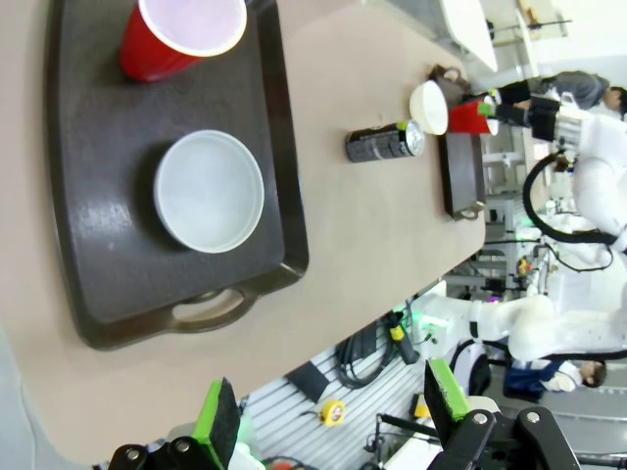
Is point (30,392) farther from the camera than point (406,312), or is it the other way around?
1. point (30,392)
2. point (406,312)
2.
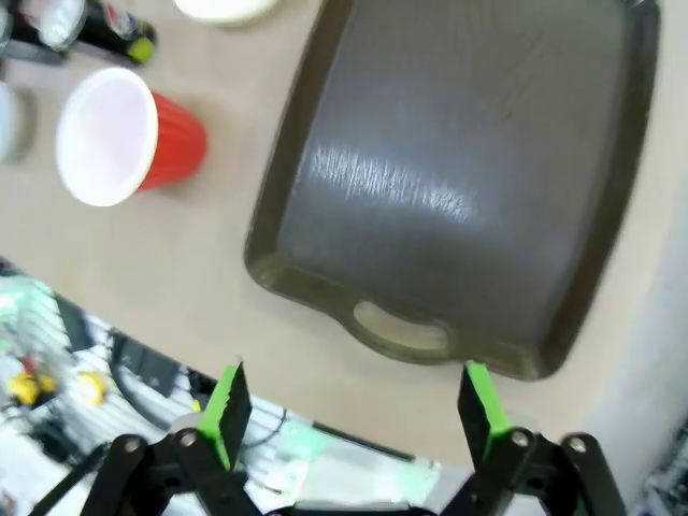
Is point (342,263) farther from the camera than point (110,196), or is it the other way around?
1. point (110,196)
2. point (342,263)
2.
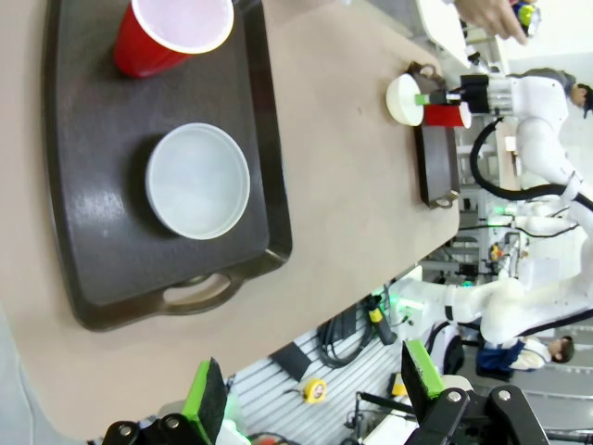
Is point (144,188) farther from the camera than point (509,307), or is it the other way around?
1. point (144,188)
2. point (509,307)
2.
